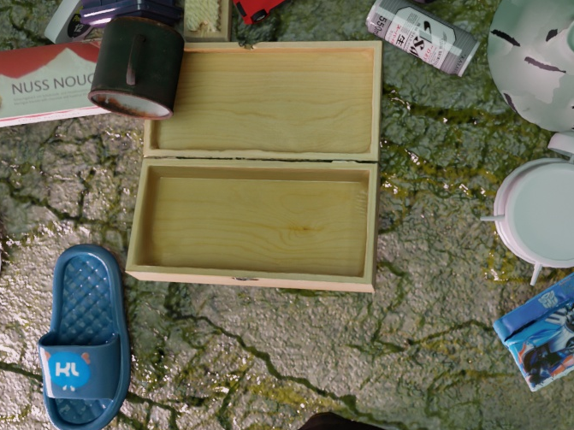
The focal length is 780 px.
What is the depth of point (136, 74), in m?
0.727
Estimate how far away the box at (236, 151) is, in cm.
80.0
